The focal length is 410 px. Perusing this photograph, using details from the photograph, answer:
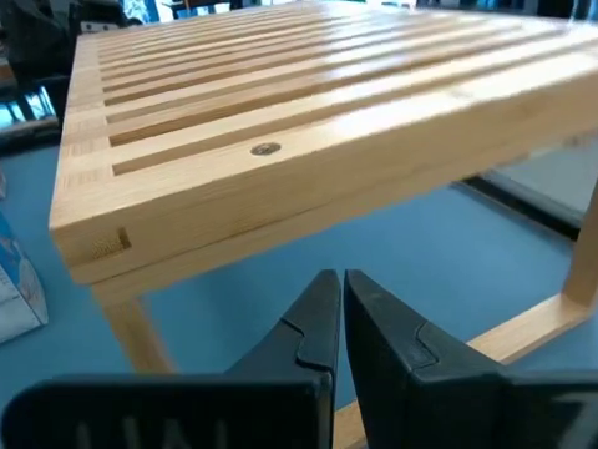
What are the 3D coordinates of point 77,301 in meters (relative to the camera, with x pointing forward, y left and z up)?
(0.297, 0.160, -0.056)

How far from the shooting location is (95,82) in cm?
20.9

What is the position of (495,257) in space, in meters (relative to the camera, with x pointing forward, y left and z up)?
(0.297, -0.146, -0.025)

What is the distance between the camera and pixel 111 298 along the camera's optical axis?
10.7cm

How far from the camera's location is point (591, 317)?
0.771 ft

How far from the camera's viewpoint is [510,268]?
0.931ft

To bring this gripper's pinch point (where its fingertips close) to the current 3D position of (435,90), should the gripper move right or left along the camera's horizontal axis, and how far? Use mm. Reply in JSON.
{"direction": "right", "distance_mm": 35}

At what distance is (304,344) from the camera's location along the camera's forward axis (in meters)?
0.067

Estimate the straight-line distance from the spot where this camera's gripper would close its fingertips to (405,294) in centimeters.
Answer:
17.5

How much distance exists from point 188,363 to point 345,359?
0.093 m

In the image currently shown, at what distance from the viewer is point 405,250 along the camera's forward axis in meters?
0.315

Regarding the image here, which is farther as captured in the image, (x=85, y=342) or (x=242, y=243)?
(x=85, y=342)

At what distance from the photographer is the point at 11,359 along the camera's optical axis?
26.0cm

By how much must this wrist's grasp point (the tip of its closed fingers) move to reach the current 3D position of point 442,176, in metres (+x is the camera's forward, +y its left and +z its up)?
(0.027, -0.036, 0.034)

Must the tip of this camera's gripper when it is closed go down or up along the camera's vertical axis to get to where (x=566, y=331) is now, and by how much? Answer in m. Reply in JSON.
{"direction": "down", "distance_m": 0.044}

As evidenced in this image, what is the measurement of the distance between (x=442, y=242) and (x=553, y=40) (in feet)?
0.552

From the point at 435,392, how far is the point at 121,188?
0.287 feet

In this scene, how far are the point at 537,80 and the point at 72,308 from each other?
307mm

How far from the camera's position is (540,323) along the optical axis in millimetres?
229

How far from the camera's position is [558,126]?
0.151m

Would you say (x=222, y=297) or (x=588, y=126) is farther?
(x=222, y=297)

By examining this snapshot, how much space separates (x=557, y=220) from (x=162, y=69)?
1.053 feet

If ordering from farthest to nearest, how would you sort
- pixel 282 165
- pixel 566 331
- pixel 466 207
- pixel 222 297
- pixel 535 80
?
1. pixel 466 207
2. pixel 222 297
3. pixel 566 331
4. pixel 535 80
5. pixel 282 165

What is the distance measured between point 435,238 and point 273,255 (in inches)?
5.17

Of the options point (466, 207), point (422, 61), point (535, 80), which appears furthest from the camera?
point (466, 207)

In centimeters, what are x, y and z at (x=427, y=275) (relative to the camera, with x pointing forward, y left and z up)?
(28.7, -9.2, -3.6)

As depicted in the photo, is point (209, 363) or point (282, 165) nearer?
point (282, 165)
